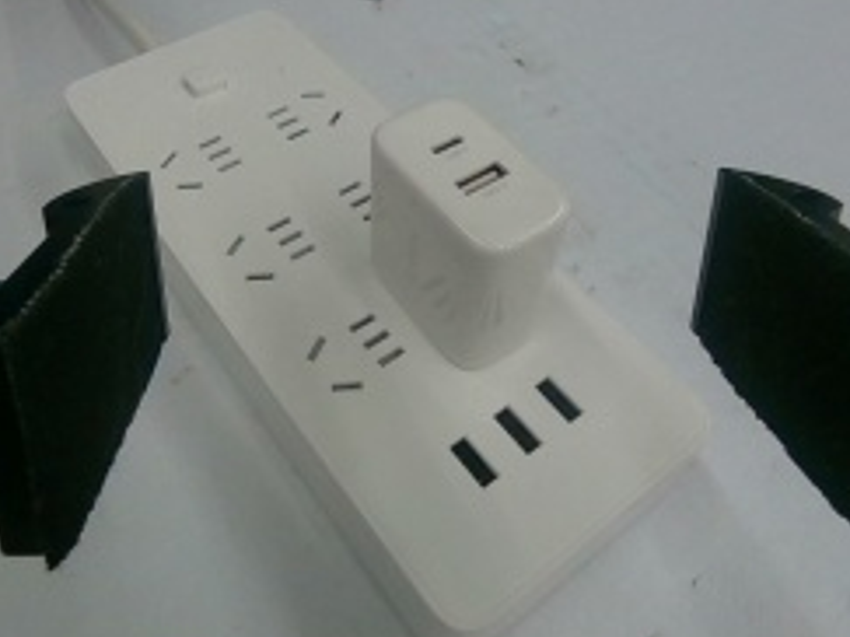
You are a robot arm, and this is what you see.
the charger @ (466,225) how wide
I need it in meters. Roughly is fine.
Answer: My estimate is 0.05 meters.
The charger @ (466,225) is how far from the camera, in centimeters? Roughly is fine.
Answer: The charger @ (466,225) sits about 16 centimeters away.
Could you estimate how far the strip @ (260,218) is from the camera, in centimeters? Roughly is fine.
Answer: About 22 centimeters.
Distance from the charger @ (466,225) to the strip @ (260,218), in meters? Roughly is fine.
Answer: approx 0.08 meters
